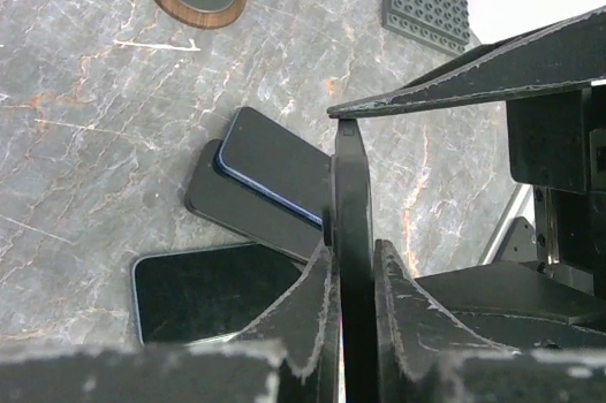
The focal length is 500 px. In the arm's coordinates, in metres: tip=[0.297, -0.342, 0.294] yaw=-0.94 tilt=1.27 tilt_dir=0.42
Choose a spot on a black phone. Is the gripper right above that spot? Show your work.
Black phone: at (222, 202)
Going straight down, the gripper lands at: (162, 313)
Error right in the image ≈ 0.035 m
Error up in the image ≈ 0.090 m
Image right, in the arm's axes = (cos(yaw), sin(yaw)) = (cos(-0.94), sin(-0.94)) = (0.590, -0.808)
Image up, in the arm's axes = (-sin(yaw), cos(yaw)) = (0.808, 0.590)
Move = error right · image right + error up · image up = 0.035 · (0.590, -0.808) + 0.090 · (0.808, 0.590) = (0.093, 0.025) m
Target = tip + move = (0.297, -0.342) + (0.093, 0.025) = (0.390, -0.317) m
Distance to move = √(0.093² + 0.025²) = 0.096 m
Lined up (within 0.02 m)? 0.096 ≥ 0.02, so no
